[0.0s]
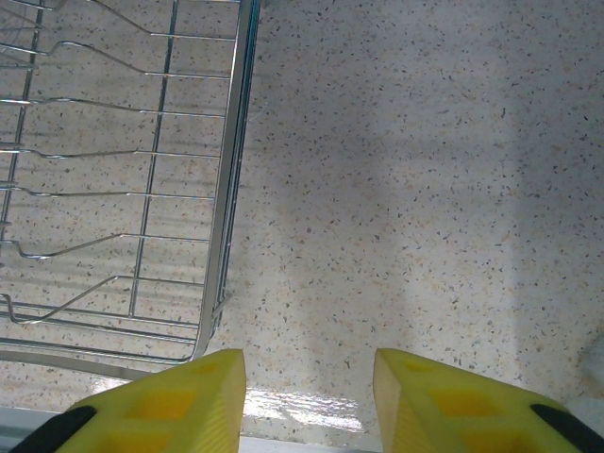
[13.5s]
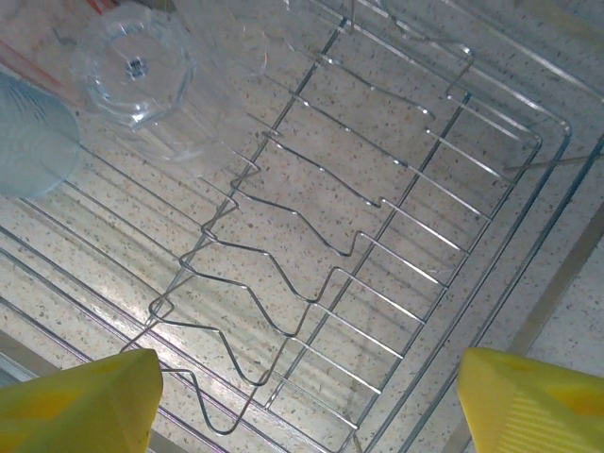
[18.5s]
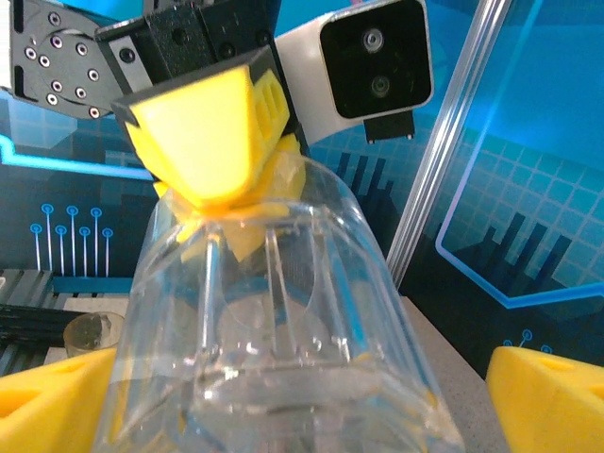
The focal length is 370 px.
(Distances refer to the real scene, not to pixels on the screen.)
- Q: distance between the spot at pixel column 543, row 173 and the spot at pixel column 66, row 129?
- approximately 77.1cm
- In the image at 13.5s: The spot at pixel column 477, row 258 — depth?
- approximately 29.3cm
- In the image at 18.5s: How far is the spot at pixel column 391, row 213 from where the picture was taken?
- approximately 85.6cm
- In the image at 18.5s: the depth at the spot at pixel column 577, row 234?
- approximately 54.9cm
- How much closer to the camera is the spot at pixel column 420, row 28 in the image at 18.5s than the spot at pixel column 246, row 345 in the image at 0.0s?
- 12.7cm
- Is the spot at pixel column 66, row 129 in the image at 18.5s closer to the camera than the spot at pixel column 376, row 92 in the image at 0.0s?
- no
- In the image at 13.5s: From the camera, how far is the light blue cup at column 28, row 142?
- approximately 23.7cm
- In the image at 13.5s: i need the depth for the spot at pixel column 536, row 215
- approximately 29.2cm
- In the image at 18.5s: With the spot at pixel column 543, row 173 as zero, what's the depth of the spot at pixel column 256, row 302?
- approximately -53.4cm
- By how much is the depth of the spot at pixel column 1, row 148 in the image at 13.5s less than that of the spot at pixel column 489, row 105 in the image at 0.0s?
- 5.3cm
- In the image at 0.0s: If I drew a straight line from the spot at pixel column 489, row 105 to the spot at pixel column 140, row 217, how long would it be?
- approximately 28.1cm
